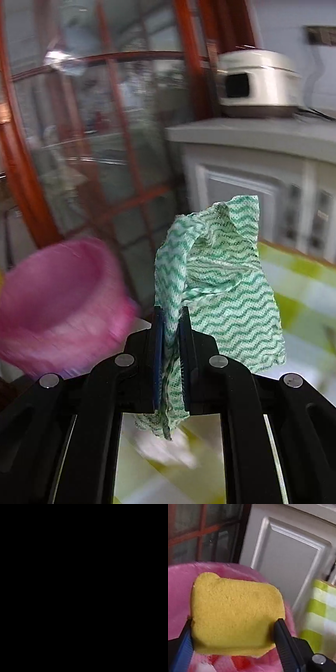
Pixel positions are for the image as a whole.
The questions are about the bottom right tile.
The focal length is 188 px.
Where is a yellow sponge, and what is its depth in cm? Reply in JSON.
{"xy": [235, 617], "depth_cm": 11.2}
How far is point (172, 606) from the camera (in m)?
0.336
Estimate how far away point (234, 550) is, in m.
1.020
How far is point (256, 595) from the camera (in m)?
0.125
